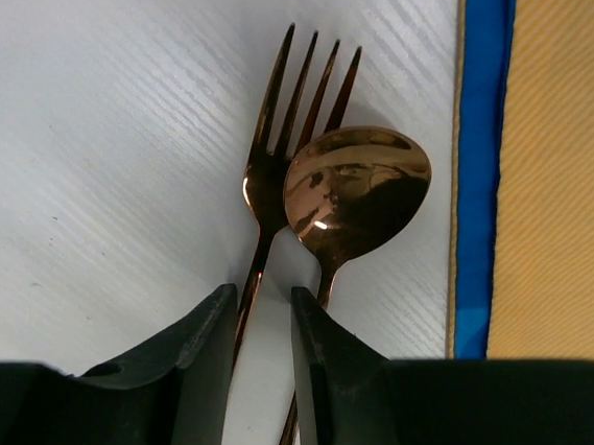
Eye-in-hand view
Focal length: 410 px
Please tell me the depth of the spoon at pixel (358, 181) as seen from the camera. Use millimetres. Somewhere near 112 millimetres.
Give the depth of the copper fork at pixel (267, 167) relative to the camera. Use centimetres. Estimated at 12.6 centimetres.
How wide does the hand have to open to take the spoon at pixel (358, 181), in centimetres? Looks like 4.3 centimetres.
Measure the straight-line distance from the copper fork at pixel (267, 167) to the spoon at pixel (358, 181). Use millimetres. Around 30 millimetres.
